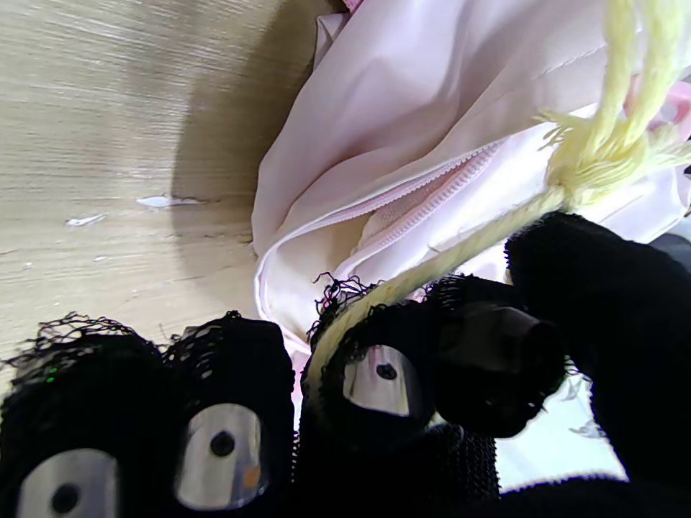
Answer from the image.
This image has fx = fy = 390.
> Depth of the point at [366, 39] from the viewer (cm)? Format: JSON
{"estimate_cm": 14.3}
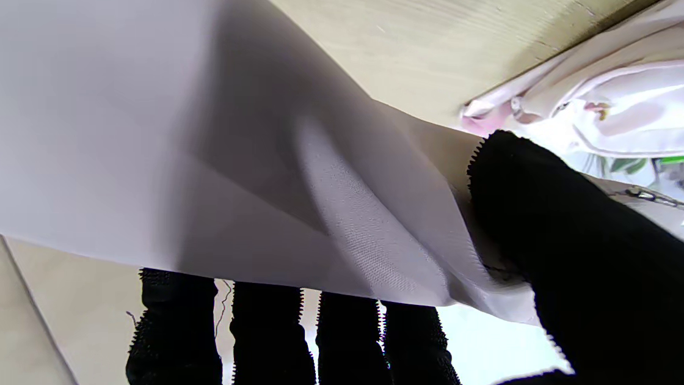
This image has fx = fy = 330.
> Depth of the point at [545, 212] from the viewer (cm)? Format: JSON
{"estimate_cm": 6.8}
